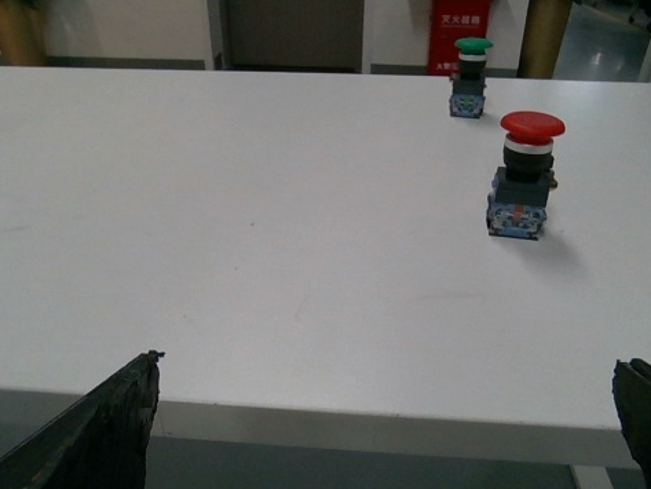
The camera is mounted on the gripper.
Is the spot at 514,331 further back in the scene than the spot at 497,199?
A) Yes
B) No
B
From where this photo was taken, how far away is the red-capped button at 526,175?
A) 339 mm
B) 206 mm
A
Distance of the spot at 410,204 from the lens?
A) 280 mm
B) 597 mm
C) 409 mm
C
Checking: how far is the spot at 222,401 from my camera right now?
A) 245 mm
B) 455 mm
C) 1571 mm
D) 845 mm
A
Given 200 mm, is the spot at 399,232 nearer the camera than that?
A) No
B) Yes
A
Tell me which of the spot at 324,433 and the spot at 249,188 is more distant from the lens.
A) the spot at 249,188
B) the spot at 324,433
A
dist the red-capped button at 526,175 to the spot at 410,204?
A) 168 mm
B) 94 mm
B
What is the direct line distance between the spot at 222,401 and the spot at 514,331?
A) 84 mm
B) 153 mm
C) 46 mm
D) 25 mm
B
